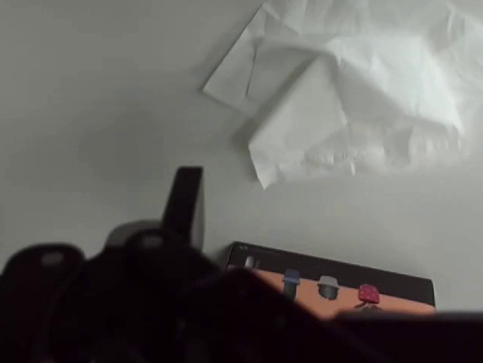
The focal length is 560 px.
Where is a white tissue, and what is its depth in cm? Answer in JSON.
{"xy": [369, 68], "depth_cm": 48.3}
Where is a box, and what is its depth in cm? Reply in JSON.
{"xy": [332, 286], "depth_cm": 62.9}
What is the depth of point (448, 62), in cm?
50.0
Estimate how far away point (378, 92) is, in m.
0.496
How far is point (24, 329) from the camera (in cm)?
8.8
